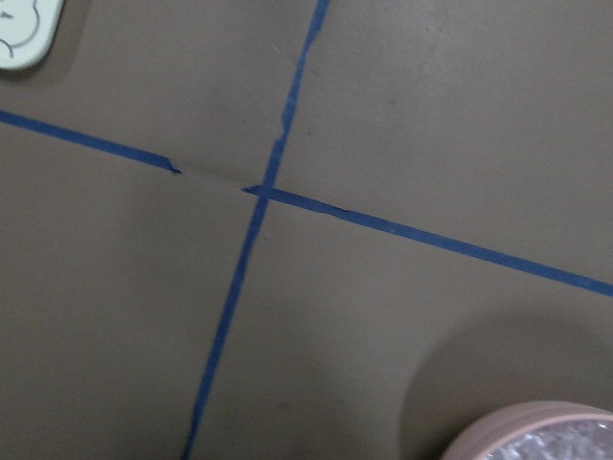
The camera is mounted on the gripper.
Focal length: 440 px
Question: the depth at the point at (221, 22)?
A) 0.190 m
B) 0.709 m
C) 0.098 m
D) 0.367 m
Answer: D

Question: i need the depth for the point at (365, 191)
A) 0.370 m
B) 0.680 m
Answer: A

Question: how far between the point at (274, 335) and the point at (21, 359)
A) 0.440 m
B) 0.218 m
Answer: B

